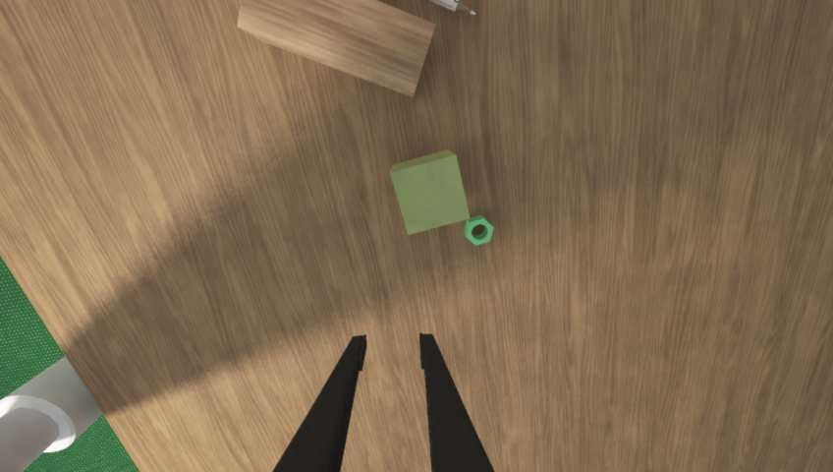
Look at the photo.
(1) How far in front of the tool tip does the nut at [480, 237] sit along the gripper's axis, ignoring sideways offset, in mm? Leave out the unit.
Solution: 157
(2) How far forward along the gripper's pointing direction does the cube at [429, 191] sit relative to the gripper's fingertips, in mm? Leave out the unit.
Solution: 107
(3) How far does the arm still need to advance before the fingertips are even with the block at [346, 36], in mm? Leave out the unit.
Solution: 117
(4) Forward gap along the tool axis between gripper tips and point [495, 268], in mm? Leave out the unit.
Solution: 166
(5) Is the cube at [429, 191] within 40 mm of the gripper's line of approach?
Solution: No
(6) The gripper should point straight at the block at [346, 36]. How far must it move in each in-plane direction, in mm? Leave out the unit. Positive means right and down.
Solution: [-36, -183]
